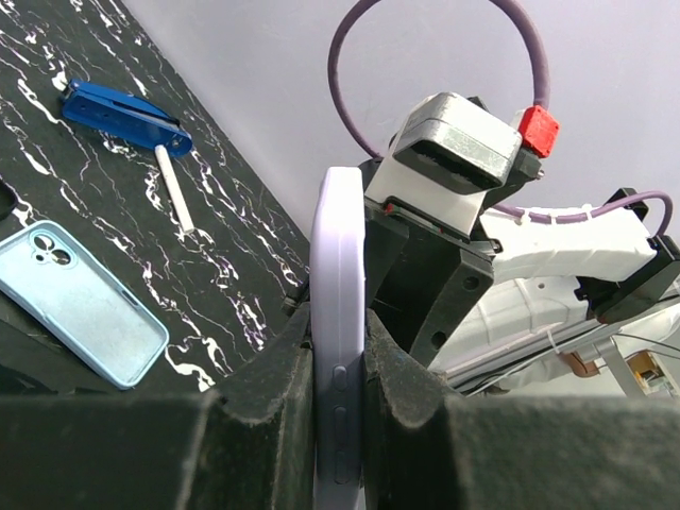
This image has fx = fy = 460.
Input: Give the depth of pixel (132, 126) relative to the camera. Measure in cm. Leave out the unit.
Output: 53.6
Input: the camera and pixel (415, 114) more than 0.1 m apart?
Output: yes
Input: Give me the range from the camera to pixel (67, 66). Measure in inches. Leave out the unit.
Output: 20.7
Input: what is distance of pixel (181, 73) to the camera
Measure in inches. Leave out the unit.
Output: 28.8
